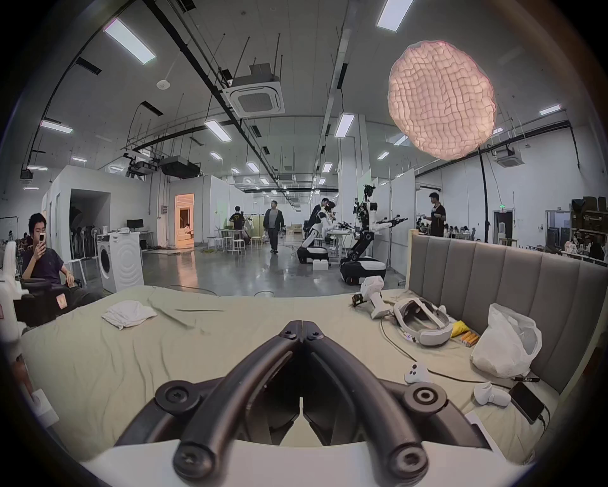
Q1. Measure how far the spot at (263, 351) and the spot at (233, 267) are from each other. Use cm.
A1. I get 391.9 cm.

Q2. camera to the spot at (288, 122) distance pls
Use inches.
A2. 216.3 in.

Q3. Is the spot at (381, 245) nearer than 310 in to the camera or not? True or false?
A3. True

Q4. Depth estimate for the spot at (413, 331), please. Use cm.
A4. Somewhere near 51.6 cm.

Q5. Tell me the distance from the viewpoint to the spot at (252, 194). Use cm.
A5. It's roughly 694.7 cm from the lens.

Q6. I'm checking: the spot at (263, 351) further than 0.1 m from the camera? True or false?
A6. False

